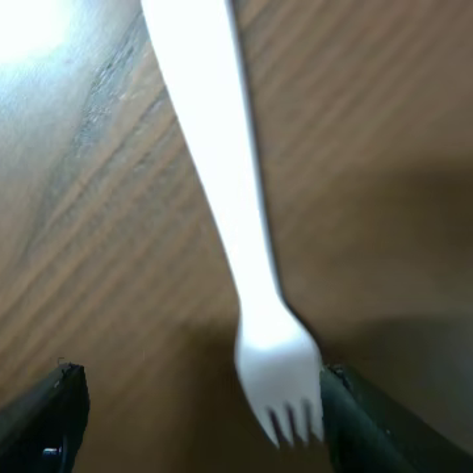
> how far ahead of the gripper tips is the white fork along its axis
61 mm
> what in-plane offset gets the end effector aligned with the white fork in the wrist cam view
Left by 1 mm / up by 73 mm
